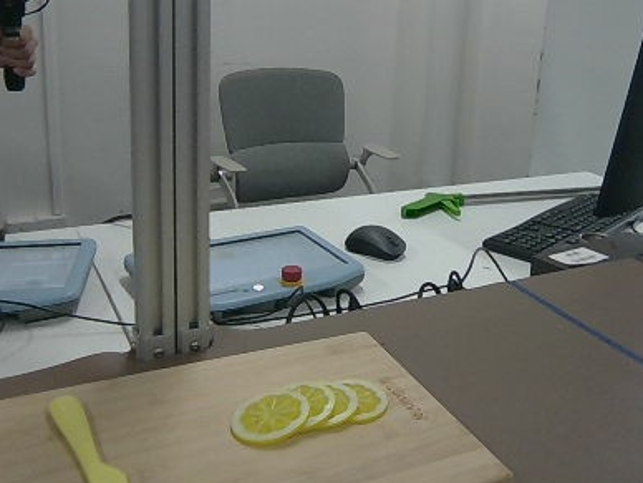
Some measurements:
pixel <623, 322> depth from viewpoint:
0.816 m.
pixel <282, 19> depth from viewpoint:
2.724 m.
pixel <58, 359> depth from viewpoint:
0.938 m.
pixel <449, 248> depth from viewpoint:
1.309 m.
